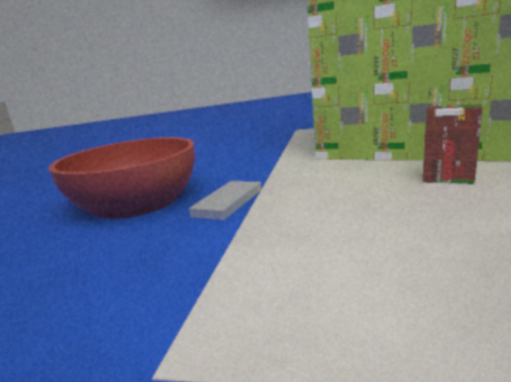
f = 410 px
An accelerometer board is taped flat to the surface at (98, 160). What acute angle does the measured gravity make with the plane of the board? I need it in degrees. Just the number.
11

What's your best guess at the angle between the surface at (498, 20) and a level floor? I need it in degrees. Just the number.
90

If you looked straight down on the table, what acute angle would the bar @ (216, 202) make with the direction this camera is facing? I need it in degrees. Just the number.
28

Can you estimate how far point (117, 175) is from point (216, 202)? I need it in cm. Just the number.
6.8

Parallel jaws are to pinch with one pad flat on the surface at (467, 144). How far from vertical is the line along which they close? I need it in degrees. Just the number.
90

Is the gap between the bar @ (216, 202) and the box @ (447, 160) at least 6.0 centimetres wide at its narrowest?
yep

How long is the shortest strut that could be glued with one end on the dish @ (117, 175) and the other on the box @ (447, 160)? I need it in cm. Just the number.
16.6

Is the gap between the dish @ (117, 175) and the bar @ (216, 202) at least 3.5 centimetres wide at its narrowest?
nope

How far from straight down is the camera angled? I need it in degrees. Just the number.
72

